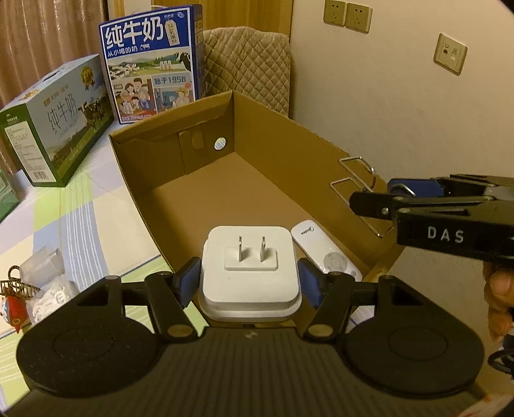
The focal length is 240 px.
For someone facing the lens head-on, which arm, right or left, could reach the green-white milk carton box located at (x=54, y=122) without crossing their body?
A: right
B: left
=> A
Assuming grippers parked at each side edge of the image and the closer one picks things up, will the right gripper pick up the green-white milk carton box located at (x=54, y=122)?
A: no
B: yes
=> A
